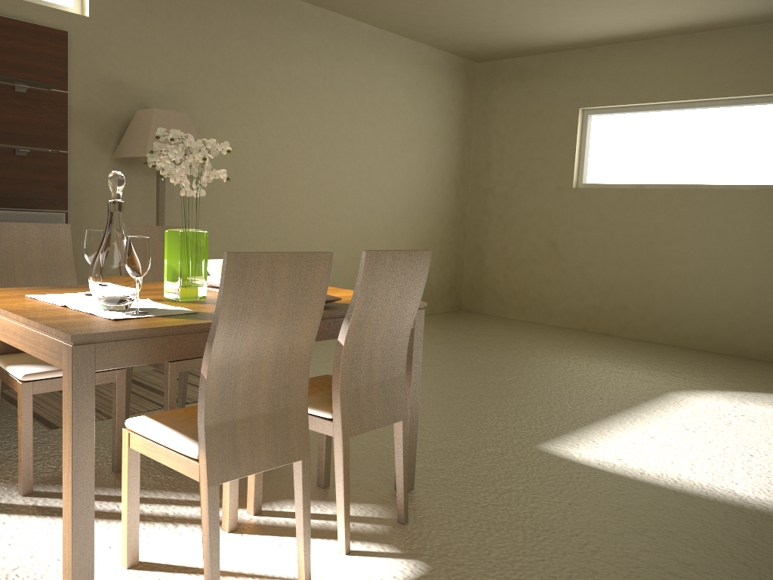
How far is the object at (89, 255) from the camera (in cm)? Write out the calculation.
Endpoints: (100, 229), (89, 288)
Actual size ≈ 21.0 cm
Apparent size = √((100 - 89)² + (288 - 229)²) = 60 px
Focal length ≈ 670 px
Depth = focal length × actual size / apparent size = 670 × 21.0 / 60 = 234.5 cm
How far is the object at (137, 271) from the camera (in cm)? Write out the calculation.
Endpoints: (138, 236), (138, 314)
Actual size ≈ 23.5 cm
Apparent size = 314 - 236 = 78 px
Depth = focal length × actual size / apparent size = 670 × 23.5 / 78 = 201.9 cm
